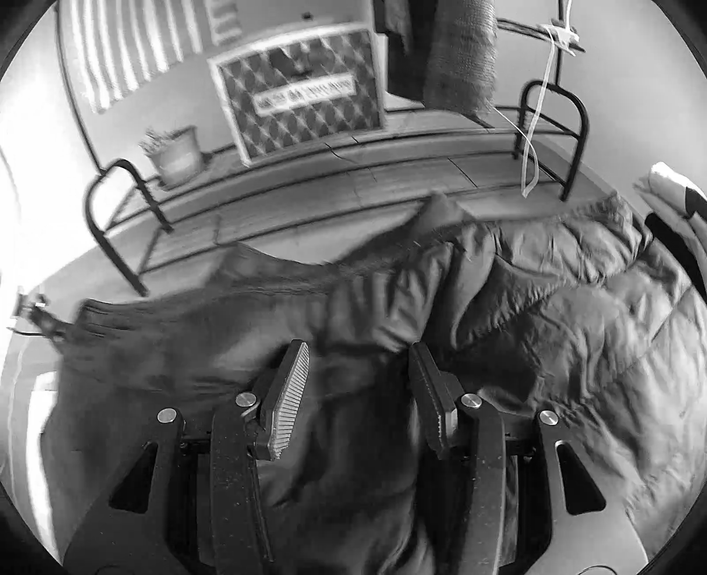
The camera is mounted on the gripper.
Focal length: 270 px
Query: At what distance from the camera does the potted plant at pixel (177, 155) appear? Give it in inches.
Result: Approximately 19.5 inches.
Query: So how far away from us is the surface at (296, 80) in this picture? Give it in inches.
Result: Approximately 16.1 inches.
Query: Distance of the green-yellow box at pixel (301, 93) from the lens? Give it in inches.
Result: Approximately 17.0 inches.
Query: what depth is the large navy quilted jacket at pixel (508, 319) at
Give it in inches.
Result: Approximately 4.9 inches.
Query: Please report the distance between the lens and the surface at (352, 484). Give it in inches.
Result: Approximately 3.5 inches.
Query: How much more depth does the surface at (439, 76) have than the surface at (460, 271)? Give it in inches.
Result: Approximately 9.4 inches.
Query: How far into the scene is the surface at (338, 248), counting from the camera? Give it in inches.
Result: Approximately 26.1 inches.
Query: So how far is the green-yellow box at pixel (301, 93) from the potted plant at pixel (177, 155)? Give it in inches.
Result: Approximately 13.0 inches.
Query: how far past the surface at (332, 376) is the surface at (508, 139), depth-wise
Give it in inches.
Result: Approximately 33.1 inches.
